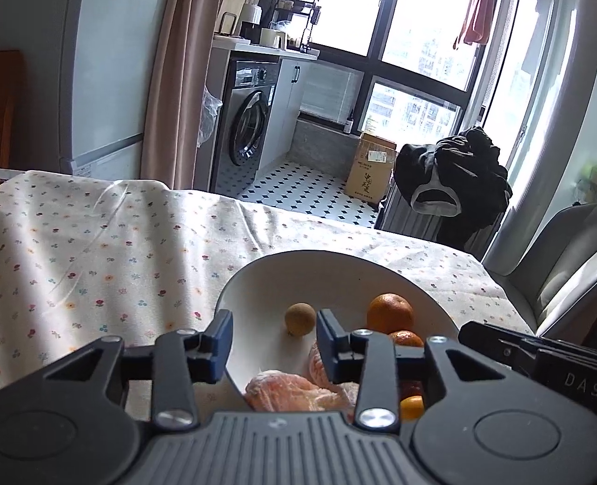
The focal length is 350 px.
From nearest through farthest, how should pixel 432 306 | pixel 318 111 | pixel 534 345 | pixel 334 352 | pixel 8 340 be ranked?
1. pixel 334 352
2. pixel 534 345
3. pixel 8 340
4. pixel 432 306
5. pixel 318 111

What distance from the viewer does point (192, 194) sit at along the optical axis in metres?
0.426

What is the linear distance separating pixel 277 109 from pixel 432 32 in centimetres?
137.1

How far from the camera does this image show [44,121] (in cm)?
71.1

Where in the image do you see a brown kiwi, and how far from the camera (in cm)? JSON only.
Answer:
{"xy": [300, 319], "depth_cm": 27.1}

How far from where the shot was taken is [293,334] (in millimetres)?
274

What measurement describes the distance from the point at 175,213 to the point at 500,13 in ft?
7.678

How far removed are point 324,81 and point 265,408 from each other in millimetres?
2829

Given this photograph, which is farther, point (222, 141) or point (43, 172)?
point (222, 141)

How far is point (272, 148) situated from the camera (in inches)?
93.89

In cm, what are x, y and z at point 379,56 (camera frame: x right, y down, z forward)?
(65.2, -143.1, 236.4)

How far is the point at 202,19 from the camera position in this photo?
965mm

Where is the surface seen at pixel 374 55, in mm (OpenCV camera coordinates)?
(610, -1449, 2370)

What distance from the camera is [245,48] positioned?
1403 millimetres

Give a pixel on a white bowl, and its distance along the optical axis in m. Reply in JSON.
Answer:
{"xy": [275, 278], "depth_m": 0.296}

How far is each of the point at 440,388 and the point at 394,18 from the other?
2.820 metres

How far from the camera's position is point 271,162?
97.41 inches

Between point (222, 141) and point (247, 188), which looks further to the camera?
point (247, 188)

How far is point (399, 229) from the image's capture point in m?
1.276

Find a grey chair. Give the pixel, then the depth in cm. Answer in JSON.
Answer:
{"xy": [568, 259], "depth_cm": 89.2}
